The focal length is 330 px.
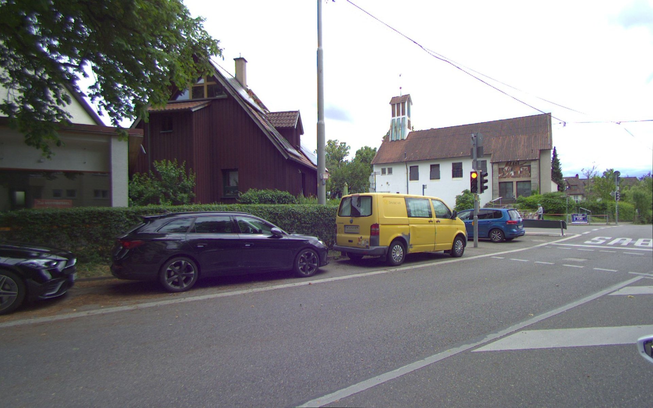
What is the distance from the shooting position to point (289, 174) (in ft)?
54.9

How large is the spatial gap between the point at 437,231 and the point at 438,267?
1.99 meters

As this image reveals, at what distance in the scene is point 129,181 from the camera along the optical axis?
14329 mm

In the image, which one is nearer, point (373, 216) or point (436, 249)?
point (373, 216)

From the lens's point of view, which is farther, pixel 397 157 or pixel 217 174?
pixel 397 157

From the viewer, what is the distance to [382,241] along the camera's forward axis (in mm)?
8861

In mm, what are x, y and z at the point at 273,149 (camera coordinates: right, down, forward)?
(-2638, -2616, 16050)

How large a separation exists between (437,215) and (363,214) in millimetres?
2794

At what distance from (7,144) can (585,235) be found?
24246 millimetres

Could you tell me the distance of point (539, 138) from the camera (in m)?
44.2

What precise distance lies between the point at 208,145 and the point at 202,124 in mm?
982

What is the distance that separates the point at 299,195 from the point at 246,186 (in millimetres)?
2785

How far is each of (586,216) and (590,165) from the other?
3880 centimetres

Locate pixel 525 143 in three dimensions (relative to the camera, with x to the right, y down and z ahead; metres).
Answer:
(26.25, -8.09, 44.70)

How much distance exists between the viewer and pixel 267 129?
621 inches

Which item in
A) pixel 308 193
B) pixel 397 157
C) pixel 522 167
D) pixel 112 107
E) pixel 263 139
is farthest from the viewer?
pixel 397 157

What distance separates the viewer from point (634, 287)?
6.30 meters

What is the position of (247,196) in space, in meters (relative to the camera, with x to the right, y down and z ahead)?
(-3.53, -0.40, 14.54)

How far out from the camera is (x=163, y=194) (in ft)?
51.4

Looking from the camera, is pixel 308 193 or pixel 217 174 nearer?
pixel 217 174

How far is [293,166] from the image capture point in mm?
17347

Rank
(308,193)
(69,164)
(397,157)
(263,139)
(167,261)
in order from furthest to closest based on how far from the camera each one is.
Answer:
(397,157)
(308,193)
(263,139)
(69,164)
(167,261)

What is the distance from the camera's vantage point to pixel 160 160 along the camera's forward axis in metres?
13.5
